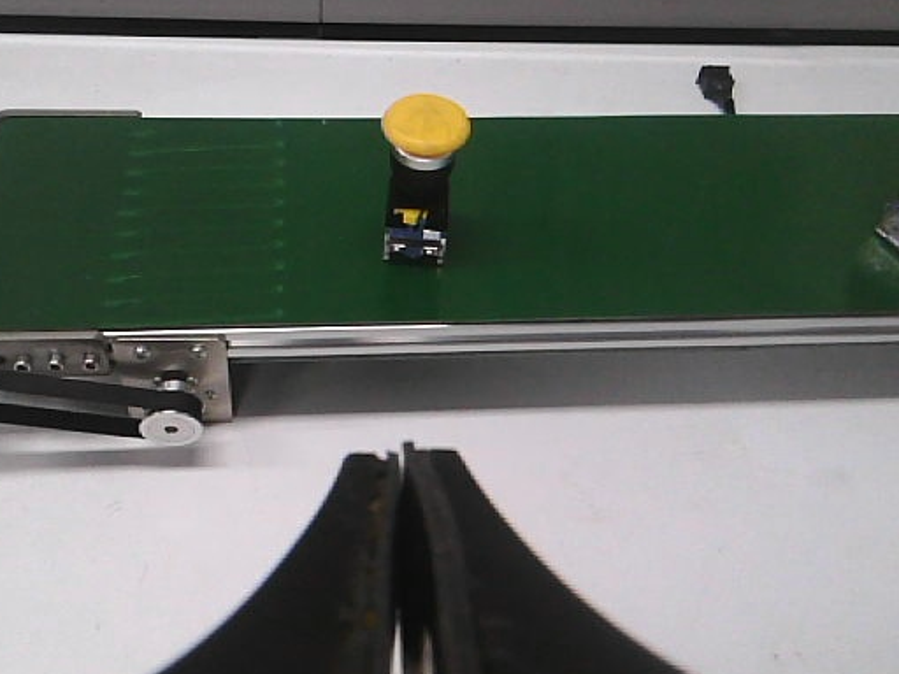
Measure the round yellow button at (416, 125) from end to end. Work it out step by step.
Real size ≈ 3.7 cm
Opposite edges: (381, 125), (469, 125)
Size in pixels = 469 - 381 = 88 px
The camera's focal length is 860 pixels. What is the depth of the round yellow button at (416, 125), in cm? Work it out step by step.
Depth = focal length · real size / size in pixels = 860 · 3.7 / 88 = 36.2 cm
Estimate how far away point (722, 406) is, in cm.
45.6
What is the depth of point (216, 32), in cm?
64.7
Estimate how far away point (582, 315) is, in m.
0.40
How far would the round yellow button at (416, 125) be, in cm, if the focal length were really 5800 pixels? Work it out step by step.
Depth = focal length · real size / size in pixels = 5800 · 3.7 / 88 = 243.9 cm
